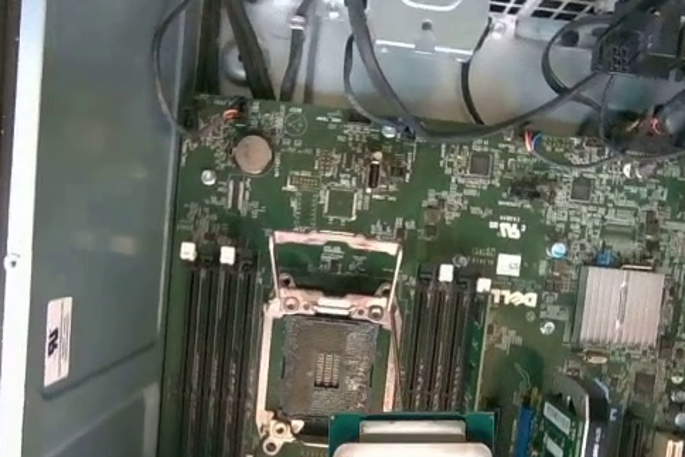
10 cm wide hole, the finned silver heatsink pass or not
yes
